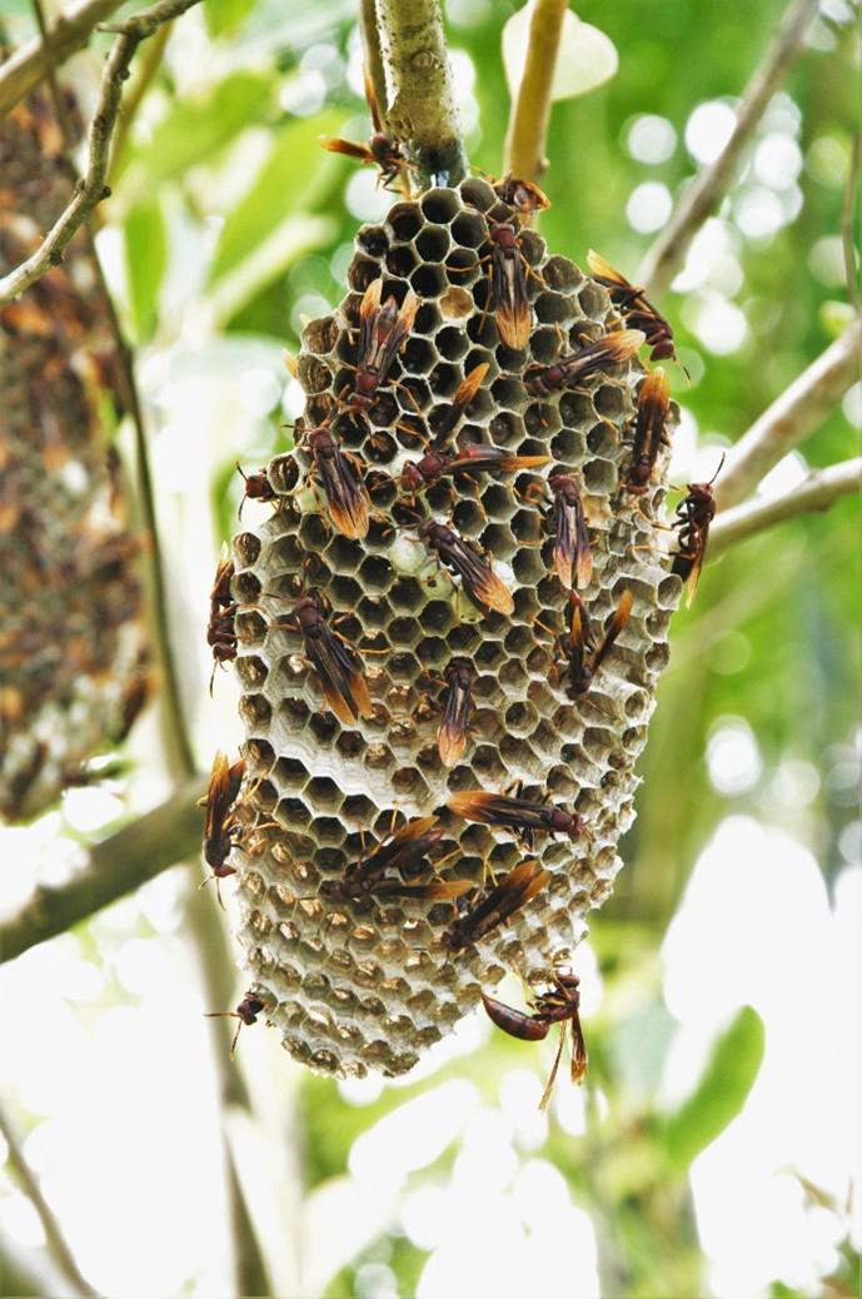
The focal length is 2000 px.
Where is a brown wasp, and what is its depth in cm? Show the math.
Position in the image: (402, 861)
Edges: (320, 891), (442, 836)
Apparent span = √((442 − 320)² + (891 − 836)²) = 134 px
Physical span ≈ 2.1 cm
Distance = focal length × physical span ÷ apparent span = 2000 × 2.1 ÷ 134 = 31.3 cm
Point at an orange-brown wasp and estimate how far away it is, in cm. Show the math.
Position in the image: (222, 816)
Edges: (219, 904), (225, 755)
Apparent span = √((225 − 219)² + (904 − 755)²) = 149 px
Physical span ≈ 2.4 cm
Distance = focal length × physical span ÷ apparent span = 2000 × 2.4 ÷ 149 = 32.2 cm
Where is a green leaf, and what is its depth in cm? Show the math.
Position in the image: (717, 1090)
Edges: (673, 1165), (760, 1018)
Apparent span = √((760 − 673)² + (1165 − 1018)²) = 171 px
Physical span ≈ 4.2 cm
Distance = focal length × physical span ÷ apparent span = 2000 × 4.2 ÷ 171 = 49.1 cm
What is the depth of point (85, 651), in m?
0.54
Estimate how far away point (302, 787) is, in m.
0.32
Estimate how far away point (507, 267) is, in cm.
31.3
